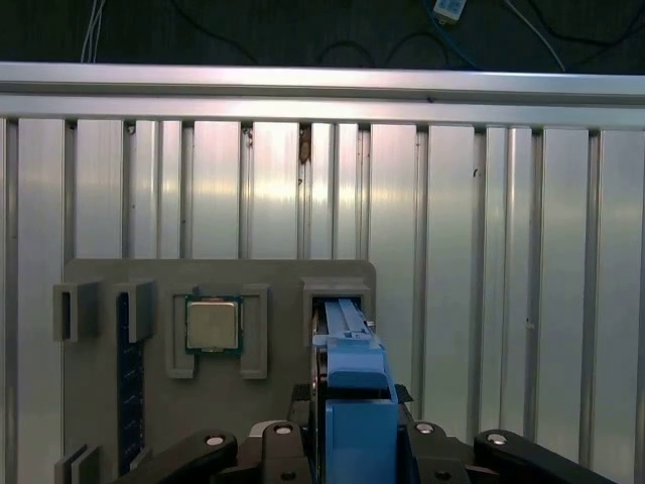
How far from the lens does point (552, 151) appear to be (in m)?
0.275

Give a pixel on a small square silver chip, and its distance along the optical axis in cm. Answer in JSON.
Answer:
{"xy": [213, 325], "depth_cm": 25.2}

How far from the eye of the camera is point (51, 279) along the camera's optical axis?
0.271 metres

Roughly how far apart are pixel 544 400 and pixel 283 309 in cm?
19.4

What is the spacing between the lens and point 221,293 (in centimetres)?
26.2

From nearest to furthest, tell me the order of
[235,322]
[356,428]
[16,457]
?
[356,428], [235,322], [16,457]

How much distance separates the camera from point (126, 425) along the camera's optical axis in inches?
9.70

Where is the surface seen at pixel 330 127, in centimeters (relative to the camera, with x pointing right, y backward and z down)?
(0.6, -27.4, -8.2)

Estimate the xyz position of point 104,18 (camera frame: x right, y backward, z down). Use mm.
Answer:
(-605, -1103, -641)

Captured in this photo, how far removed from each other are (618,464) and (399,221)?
0.756 feet

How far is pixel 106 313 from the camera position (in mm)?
262

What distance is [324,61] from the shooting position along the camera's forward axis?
1.110 metres

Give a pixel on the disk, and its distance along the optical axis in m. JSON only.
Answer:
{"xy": [355, 378], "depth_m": 0.120}

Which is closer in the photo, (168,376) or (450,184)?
(168,376)

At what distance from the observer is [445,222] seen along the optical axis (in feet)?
0.903

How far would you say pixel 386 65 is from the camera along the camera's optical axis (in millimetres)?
1115

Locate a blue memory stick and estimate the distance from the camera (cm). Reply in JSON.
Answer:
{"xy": [124, 383], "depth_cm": 24.4}

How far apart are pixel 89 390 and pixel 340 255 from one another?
0.191 metres

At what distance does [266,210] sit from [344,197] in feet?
0.176

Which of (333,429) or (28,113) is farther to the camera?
(28,113)
